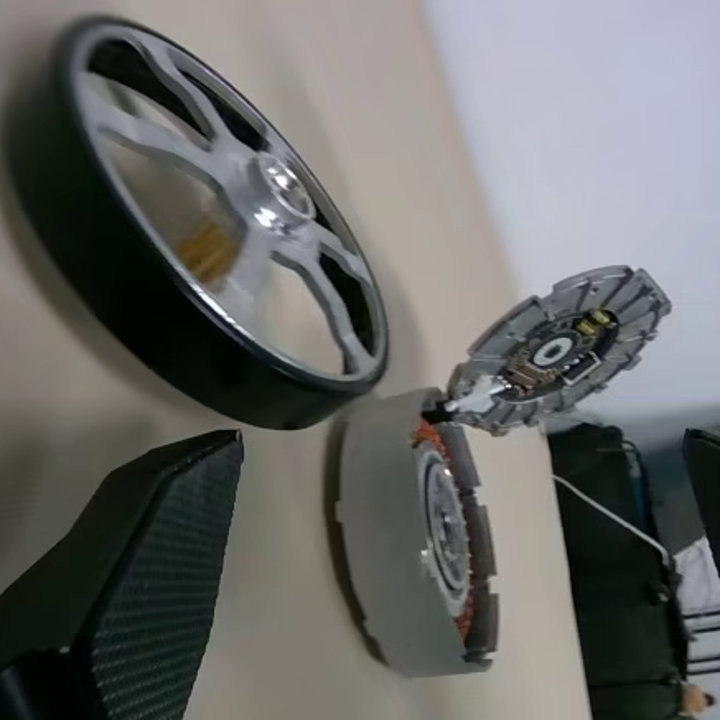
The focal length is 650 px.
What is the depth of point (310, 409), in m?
0.12
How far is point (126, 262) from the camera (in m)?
0.10
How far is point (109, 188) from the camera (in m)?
0.09
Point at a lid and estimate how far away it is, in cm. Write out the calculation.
Position in the image: (561, 345)
Edges: (453, 414), (657, 285)
Apparent span = √((657 - 453)² + (414 - 285)²) = 241 px
Real span ≈ 8.9 cm
Depth = focal length × real span / apparent span = 650 × 8.9 / 241 = 24.0 cm
